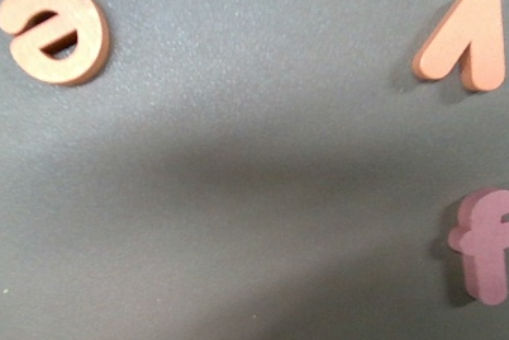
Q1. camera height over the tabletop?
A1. 0.139 meters.

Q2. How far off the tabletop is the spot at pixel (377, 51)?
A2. 0.000 meters.

